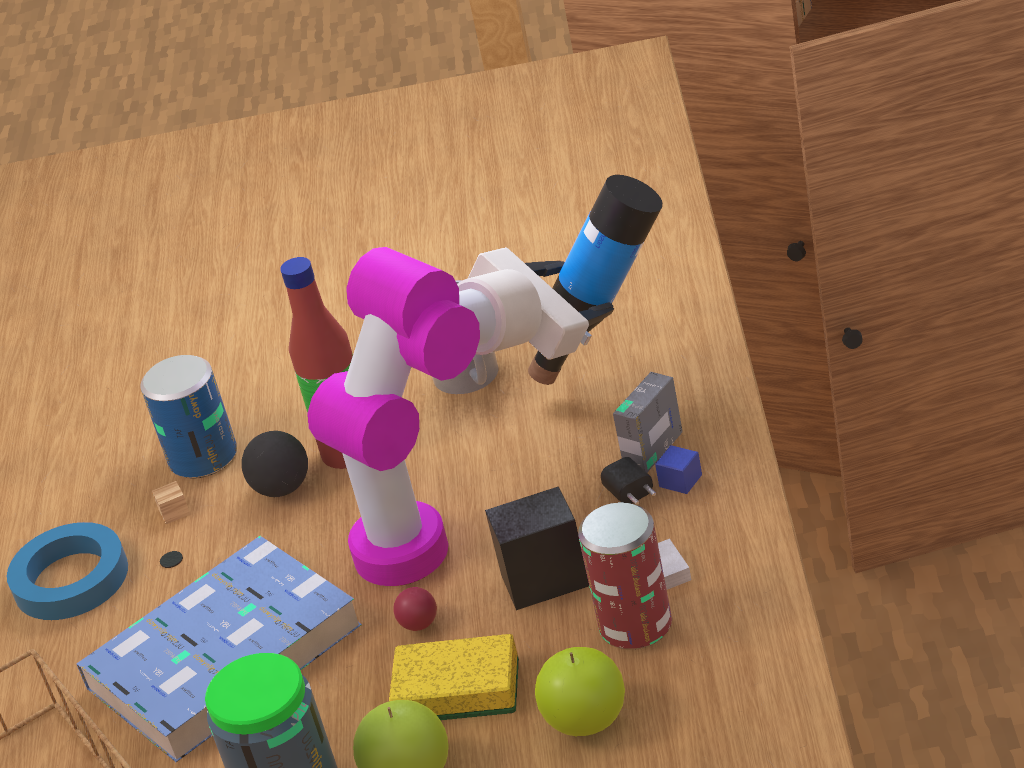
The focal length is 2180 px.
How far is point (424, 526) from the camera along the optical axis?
2.062 meters

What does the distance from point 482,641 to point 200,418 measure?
0.442 m

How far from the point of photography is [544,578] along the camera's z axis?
6.512 feet

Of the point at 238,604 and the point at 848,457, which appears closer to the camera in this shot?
the point at 238,604

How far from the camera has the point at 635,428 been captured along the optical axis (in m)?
2.084

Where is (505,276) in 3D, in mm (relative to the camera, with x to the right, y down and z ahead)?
(-6, -101, 2039)

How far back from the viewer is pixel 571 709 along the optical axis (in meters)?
1.815

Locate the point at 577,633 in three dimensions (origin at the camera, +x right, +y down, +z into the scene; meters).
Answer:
(0.059, 0.224, 1.959)

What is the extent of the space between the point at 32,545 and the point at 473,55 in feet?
8.950

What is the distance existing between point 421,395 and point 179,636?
0.418m

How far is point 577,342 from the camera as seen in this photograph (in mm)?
2074

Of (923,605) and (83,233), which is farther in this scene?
(923,605)

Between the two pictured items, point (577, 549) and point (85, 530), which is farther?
point (85, 530)

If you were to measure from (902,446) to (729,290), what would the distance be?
84.4 cm

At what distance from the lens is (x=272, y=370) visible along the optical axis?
237.5 centimetres

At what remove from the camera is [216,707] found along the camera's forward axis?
1.751m

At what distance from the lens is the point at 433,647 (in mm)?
1933
